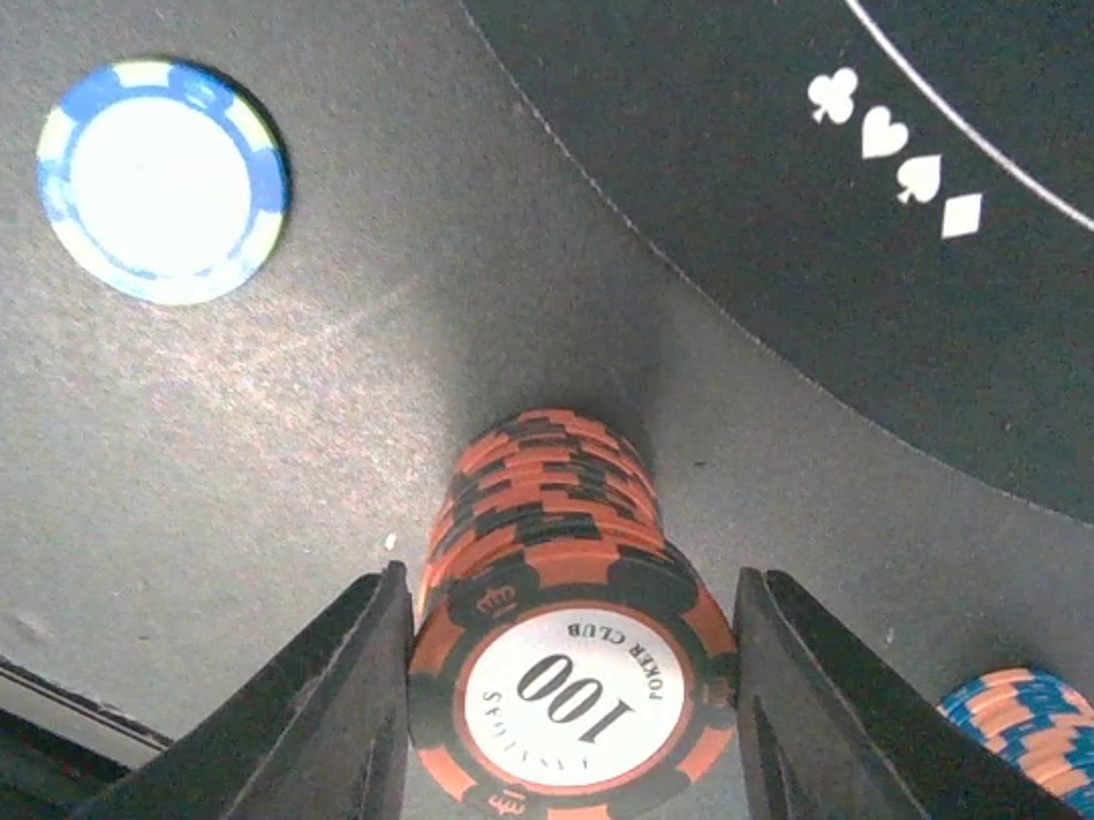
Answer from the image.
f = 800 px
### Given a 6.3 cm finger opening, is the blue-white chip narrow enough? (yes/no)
Yes.

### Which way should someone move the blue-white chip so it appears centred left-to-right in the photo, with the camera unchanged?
right

